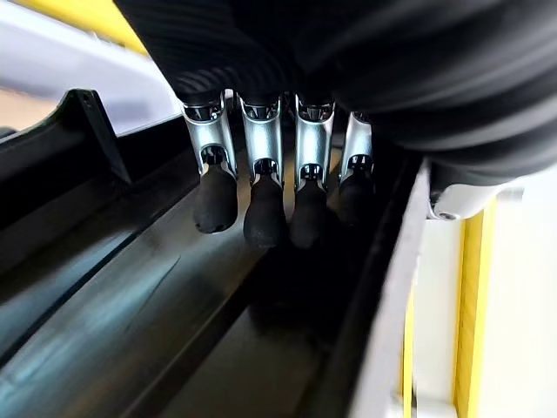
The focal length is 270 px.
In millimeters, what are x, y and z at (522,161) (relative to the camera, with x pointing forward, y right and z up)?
(60, 53, 14)

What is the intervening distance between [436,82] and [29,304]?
14.4 centimetres

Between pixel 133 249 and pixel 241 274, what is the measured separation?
0.05 metres

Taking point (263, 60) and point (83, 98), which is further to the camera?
point (83, 98)

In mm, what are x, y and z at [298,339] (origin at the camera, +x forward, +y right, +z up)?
(84, 4, -35)

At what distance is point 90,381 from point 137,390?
0.052 feet

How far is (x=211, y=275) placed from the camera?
108 mm

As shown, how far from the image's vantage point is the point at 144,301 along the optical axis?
10.3cm

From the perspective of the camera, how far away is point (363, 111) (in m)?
0.07

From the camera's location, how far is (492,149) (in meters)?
0.06

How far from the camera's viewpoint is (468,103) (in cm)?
5.2

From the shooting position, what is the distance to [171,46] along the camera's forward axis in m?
0.07

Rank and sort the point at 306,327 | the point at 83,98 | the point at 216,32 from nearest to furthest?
the point at 216,32
the point at 306,327
the point at 83,98

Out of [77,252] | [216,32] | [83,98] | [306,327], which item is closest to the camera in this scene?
[216,32]

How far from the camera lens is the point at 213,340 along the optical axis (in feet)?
0.28

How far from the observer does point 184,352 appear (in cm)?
8.4

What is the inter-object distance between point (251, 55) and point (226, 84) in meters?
0.02

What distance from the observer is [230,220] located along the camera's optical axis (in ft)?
0.33

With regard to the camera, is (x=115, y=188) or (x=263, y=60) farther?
(x=115, y=188)

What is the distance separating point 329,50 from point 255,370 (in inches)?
3.24

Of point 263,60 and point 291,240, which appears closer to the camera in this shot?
point 263,60

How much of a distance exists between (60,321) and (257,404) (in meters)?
0.08

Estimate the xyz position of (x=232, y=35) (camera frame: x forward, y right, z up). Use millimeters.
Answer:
(65, -12, 45)
